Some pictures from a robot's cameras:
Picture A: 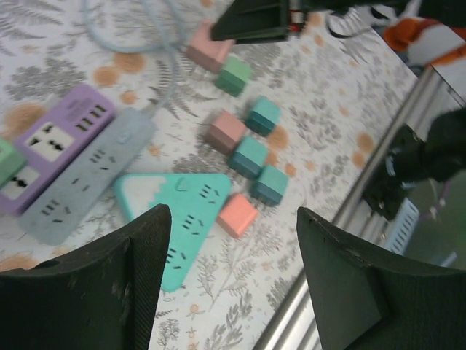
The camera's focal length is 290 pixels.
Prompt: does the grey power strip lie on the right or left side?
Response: left

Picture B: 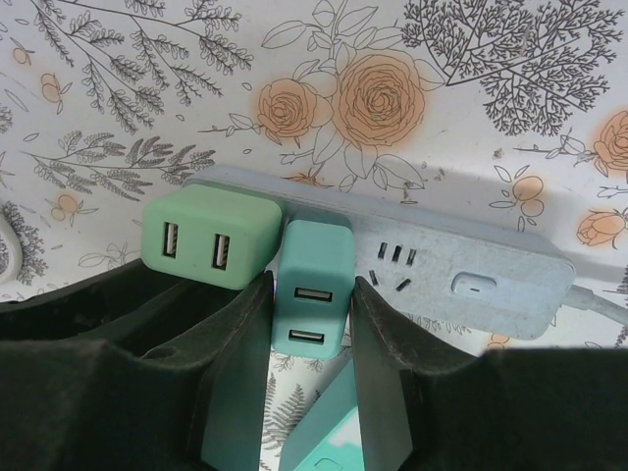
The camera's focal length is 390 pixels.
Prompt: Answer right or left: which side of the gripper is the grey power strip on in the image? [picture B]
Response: right

